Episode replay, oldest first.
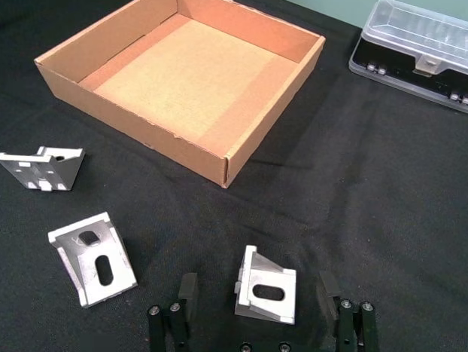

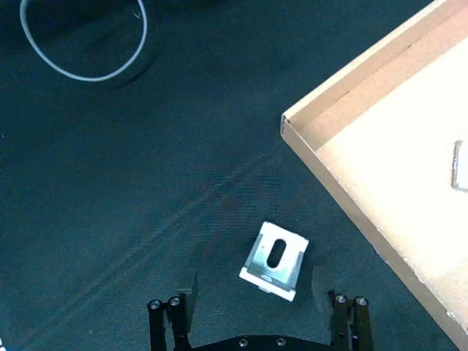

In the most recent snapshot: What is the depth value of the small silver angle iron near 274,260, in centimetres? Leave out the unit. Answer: 20.8
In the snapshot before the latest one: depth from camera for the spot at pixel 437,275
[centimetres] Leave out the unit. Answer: 22.1
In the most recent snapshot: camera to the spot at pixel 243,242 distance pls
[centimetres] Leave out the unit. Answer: 21.8
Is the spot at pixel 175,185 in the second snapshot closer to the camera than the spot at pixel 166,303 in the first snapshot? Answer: nope
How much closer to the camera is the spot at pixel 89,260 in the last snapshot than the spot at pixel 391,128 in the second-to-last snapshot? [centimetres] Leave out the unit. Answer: 7.8
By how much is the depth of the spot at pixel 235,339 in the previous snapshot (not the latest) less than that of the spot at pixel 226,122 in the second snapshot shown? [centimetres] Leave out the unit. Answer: 5.2
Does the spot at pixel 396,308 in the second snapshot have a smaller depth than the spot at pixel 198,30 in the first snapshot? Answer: yep
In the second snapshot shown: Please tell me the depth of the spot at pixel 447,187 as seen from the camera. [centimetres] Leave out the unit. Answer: 21.0
